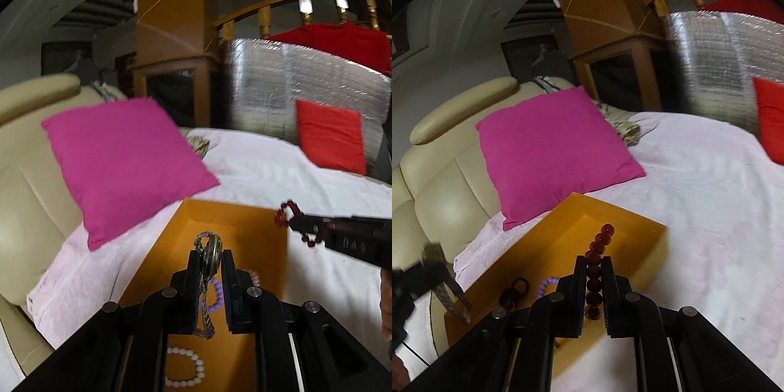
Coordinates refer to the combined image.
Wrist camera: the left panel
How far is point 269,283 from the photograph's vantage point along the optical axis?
0.25m

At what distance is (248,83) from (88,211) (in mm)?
994

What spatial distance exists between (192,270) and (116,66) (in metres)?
5.16

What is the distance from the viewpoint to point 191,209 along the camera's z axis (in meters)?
0.38

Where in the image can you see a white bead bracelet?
[187, 368]

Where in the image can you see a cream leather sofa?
(6,179)

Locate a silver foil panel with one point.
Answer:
[301, 76]

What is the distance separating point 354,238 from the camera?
0.275ft

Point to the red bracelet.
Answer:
(286, 210)

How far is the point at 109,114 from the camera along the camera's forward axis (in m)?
0.41

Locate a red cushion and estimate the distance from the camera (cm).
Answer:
(329, 136), 74.0 cm

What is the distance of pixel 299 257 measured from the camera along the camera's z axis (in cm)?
29.3

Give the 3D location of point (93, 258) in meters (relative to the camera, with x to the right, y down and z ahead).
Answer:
(-0.206, 0.120, 0.327)

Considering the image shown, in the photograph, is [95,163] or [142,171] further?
[142,171]

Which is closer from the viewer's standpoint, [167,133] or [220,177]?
[167,133]

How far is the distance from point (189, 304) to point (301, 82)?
112.3 centimetres

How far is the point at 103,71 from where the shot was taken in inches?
132.18

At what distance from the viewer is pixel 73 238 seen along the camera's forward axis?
1.149 feet

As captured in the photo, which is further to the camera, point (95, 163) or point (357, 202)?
point (357, 202)

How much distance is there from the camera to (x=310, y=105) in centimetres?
79.9

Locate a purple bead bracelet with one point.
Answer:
(219, 296)

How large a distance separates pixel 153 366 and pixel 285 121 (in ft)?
3.75

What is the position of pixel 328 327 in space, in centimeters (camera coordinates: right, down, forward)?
(4.8, 4.7, 4.4)
